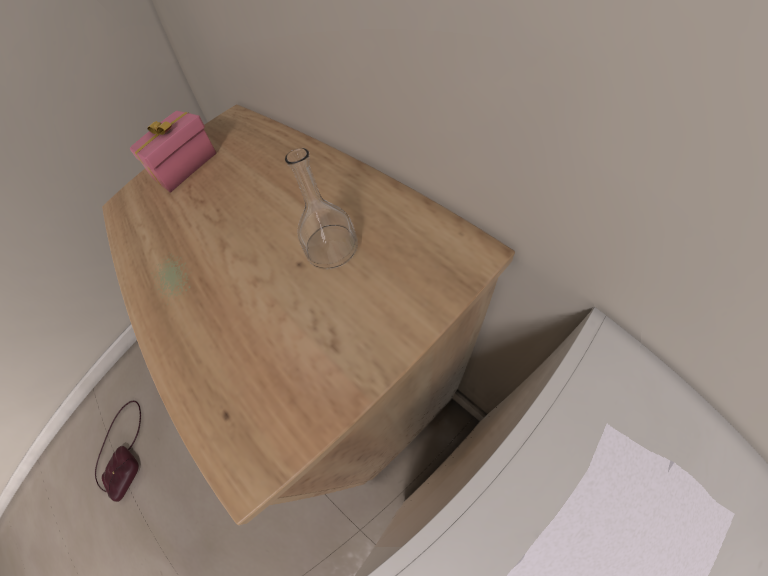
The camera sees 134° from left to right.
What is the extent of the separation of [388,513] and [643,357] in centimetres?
96.6

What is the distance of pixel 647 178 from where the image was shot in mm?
193

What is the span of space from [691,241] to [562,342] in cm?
27.0

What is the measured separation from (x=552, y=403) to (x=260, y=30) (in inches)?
27.04

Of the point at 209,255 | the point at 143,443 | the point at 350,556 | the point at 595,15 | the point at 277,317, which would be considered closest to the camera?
the point at 595,15

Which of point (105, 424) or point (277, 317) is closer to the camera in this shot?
point (277, 317)

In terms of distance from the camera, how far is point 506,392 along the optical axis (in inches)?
28.70

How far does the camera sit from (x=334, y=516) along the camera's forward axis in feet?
3.055

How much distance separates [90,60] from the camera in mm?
592

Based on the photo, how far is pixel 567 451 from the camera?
26.0cm

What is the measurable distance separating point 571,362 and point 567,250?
0.121 meters

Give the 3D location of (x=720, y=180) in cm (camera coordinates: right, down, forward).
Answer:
(24.1, -7.7, 13.8)

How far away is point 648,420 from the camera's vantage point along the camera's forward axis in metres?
0.256

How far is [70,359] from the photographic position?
3.586ft

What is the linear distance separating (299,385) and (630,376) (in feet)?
1.199

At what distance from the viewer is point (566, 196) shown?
0.274 m

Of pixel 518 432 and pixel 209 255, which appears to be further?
pixel 209 255

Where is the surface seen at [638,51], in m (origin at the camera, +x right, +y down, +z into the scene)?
(0.170, -0.158, 0.132)

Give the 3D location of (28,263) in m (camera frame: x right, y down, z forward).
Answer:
(-1.415, -0.098, 0.756)

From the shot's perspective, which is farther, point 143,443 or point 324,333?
point 143,443

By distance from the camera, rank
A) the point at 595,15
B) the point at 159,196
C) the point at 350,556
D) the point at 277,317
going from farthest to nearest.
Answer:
the point at 350,556, the point at 159,196, the point at 277,317, the point at 595,15

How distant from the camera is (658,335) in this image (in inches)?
10.76

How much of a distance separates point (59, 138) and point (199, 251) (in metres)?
0.990
